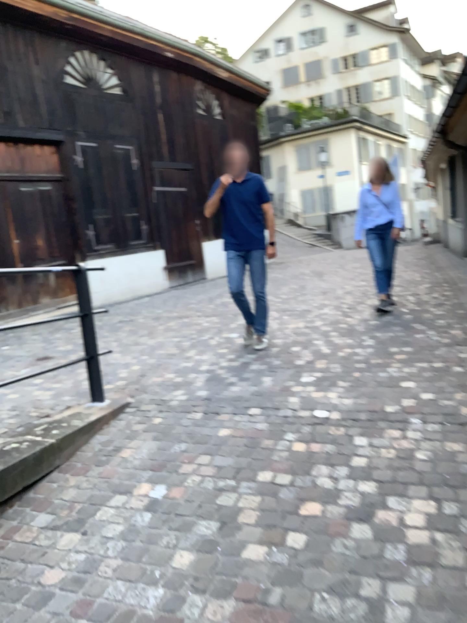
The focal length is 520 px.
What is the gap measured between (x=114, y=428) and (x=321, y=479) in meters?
1.46

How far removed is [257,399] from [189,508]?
1271mm

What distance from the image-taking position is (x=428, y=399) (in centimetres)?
320

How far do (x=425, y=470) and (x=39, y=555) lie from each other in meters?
1.74

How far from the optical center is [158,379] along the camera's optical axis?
13.6 ft

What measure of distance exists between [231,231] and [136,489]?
105 inches

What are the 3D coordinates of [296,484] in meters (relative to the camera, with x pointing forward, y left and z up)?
(2.46, -0.30, -0.84)

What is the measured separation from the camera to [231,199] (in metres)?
4.66

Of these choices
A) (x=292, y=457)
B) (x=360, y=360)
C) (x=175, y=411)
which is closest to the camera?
(x=292, y=457)

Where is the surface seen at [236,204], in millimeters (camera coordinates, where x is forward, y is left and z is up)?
(4652, -32, 890)

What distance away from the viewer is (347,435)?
9.36 feet

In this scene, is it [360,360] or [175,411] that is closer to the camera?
[175,411]

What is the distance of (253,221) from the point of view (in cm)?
462

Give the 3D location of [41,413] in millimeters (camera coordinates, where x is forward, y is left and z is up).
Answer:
(3570, 1302, -743)

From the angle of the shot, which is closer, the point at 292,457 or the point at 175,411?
the point at 292,457

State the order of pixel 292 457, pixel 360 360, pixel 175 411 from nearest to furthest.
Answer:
pixel 292 457
pixel 175 411
pixel 360 360

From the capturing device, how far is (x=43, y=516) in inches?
97.7

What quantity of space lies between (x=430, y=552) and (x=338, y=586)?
0.38m

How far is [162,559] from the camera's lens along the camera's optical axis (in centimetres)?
206

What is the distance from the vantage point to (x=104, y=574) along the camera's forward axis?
2.01 m

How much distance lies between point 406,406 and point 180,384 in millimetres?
1679

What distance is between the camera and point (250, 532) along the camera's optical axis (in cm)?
215
